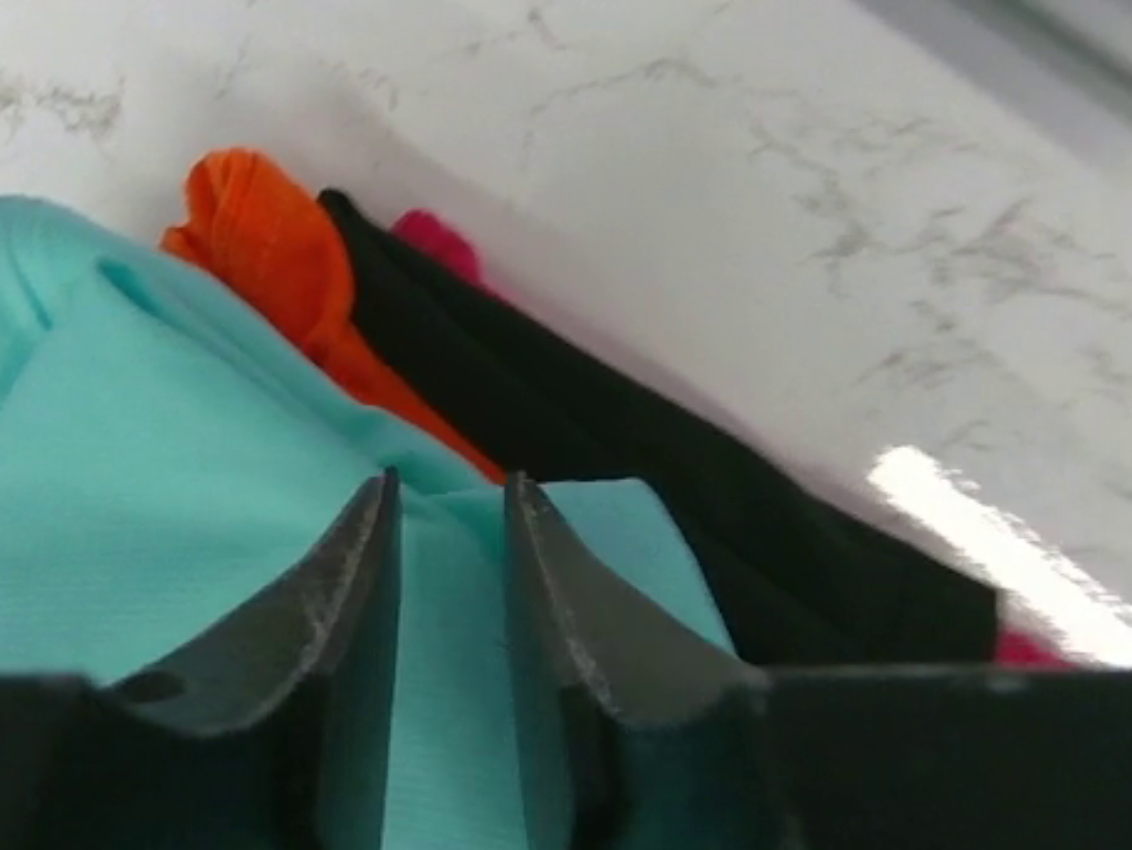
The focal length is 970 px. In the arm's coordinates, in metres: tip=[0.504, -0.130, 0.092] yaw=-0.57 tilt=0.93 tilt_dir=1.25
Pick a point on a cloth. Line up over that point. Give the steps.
Cloth: at (255, 231)
Going straight down, the gripper lands at: (463, 498)
Offset right in the image ≈ -0.055 m
Offset up in the image ≈ 0.051 m
Image right, in the arm's axes = (cos(yaw), sin(yaw)) = (cos(-0.57), sin(-0.57)) = (0.842, -0.540)
Image up, in the arm's axes = (-sin(yaw), cos(yaw)) = (0.540, 0.842)
Move = offset right × image right + offset up × image up = -0.055 × (0.842, -0.540) + 0.051 × (0.540, 0.842) = (-0.019, 0.073) m
Target = tip + move = (0.504, -0.130) + (-0.019, 0.073) = (0.485, -0.057) m
Length of the move = √((-0.019)² + 0.073²) = 0.075 m
Lined up already (within 0.02 m)? 0.075 ≥ 0.02, so no
